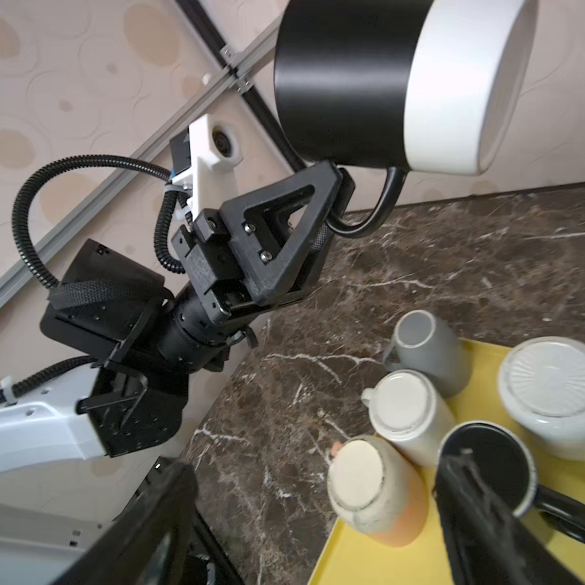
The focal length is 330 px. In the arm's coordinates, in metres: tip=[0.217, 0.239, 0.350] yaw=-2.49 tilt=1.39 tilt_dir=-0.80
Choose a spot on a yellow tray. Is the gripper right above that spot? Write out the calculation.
Yellow tray: at (360, 561)
Spot straight below the gripper: below the image
Offset right in the image ≈ -0.162 m
Offset up in the image ≈ 0.065 m
Image right, in the arm's axes = (cos(yaw), sin(yaw)) = (cos(-2.49), sin(-2.49)) = (-0.795, -0.606)
Image up, in the arm's axes = (-sin(yaw), cos(yaw)) = (0.606, -0.795)
Move = offset right · image right + offset up · image up = -0.162 · (-0.795, -0.606) + 0.065 · (0.606, -0.795) = (0.168, 0.046) m
New position = tip + move = (0.217, 0.239) + (0.168, 0.046) = (0.385, 0.285) m
Length of the move = √(0.168² + 0.046²) = 0.174 m
Lined up (within 0.02 m)? 0.174 ≥ 0.02, so no
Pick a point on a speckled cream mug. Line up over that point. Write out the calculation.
Speckled cream mug: at (376, 488)
Spot straight below the gripper: below the image
Offset right in the image ≈ -0.088 m
Offset up in the image ≈ 0.092 m
Image right, in the arm's axes = (cos(yaw), sin(yaw)) = (cos(-2.49), sin(-2.49)) = (-0.795, -0.606)
Image up, in the arm's axes = (-sin(yaw), cos(yaw)) = (0.606, -0.795)
Move = offset right · image right + offset up · image up = -0.088 · (-0.795, -0.606) + 0.092 · (0.606, -0.795) = (0.126, -0.020) m
New position = tip + move = (0.217, 0.239) + (0.126, -0.020) = (0.343, 0.219) m
Length of the move = √(0.126² + (-0.020)²) = 0.128 m
Lined up before moving (within 0.02 m)? 0.128 ≥ 0.02, so no
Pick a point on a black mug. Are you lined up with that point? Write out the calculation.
Black mug: at (480, 439)
Spot straight below the gripper: below the image
Offset right in the image ≈ 0.020 m
Offset up in the image ≈ 0.107 m
Image right, in the arm's axes = (cos(yaw), sin(yaw)) = (cos(-2.49), sin(-2.49)) = (-0.795, -0.606)
Image up, in the arm's axes = (-sin(yaw), cos(yaw)) = (0.606, -0.795)
Move = offset right · image right + offset up · image up = 0.020 · (-0.795, -0.606) + 0.107 · (0.606, -0.795) = (0.049, -0.097) m
New position = tip + move = (0.217, 0.239) + (0.049, -0.097) = (0.266, 0.142) m
Length of the move = √(0.049² + (-0.097)²) = 0.109 m
Lined up (within 0.02 m)? 0.109 ≥ 0.02, so no
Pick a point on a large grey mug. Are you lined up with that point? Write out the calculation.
Large grey mug: at (431, 352)
Spot straight below the gripper: below the image
Offset right in the image ≈ 0.004 m
Offset up in the image ≈ 0.213 m
Image right, in the arm's axes = (cos(yaw), sin(yaw)) = (cos(-2.49), sin(-2.49)) = (-0.795, -0.606)
Image up, in the arm's axes = (-sin(yaw), cos(yaw)) = (0.606, -0.795)
Move = offset right · image right + offset up · image up = 0.004 · (-0.795, -0.606) + 0.213 · (0.606, -0.795) = (0.126, -0.172) m
New position = tip + move = (0.217, 0.239) + (0.126, -0.172) = (0.343, 0.067) m
Length of the move = √(0.126² + (-0.172)²) = 0.213 m
Lined up (within 0.02 m)? 0.213 ≥ 0.02, so no
